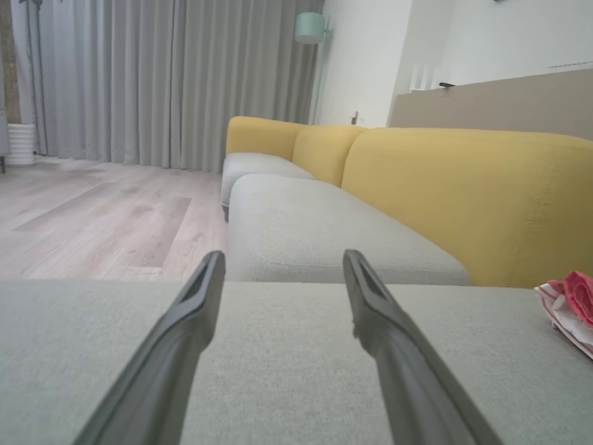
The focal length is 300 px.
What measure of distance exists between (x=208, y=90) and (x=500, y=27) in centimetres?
271.2

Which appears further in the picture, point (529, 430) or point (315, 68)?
point (315, 68)

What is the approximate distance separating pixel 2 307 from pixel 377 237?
0.712m

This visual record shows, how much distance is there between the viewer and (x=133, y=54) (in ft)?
9.965

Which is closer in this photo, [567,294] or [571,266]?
[567,294]

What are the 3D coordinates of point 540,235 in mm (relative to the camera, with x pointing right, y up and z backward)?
(544, -30, -683)

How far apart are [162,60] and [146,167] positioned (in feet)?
3.672

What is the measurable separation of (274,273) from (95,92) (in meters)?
3.515

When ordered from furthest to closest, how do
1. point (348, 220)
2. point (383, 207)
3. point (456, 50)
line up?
point (456, 50), point (383, 207), point (348, 220)

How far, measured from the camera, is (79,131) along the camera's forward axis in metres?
3.110

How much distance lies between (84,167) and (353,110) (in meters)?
2.523

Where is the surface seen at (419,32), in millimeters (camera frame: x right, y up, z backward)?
(704, 1088, -1771)

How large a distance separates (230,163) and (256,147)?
0.715 meters

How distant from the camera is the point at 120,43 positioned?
2.984 metres

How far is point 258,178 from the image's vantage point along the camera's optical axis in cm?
139.4

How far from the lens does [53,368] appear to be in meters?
0.228

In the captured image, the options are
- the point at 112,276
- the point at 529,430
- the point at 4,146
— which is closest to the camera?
the point at 529,430

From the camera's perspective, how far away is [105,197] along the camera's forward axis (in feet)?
6.432

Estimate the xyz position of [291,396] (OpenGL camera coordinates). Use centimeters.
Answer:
(-0.4, -14.2, -23.9)

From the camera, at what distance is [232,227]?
3.299ft

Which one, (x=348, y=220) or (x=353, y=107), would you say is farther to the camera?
(x=353, y=107)

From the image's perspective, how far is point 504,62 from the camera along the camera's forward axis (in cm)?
144.2

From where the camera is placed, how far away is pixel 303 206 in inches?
37.39
